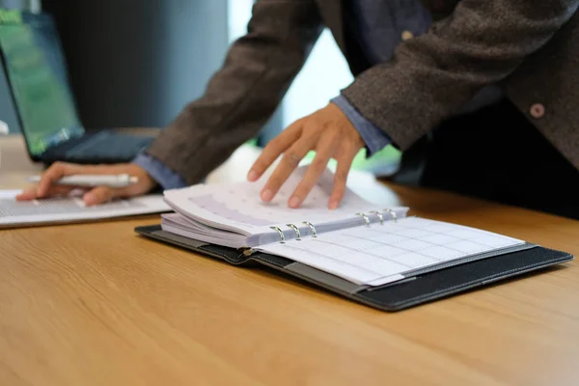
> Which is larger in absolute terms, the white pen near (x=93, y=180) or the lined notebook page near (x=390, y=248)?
The lined notebook page
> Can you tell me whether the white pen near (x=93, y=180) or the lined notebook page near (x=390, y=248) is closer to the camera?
The lined notebook page
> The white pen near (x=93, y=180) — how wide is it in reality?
1.3 cm
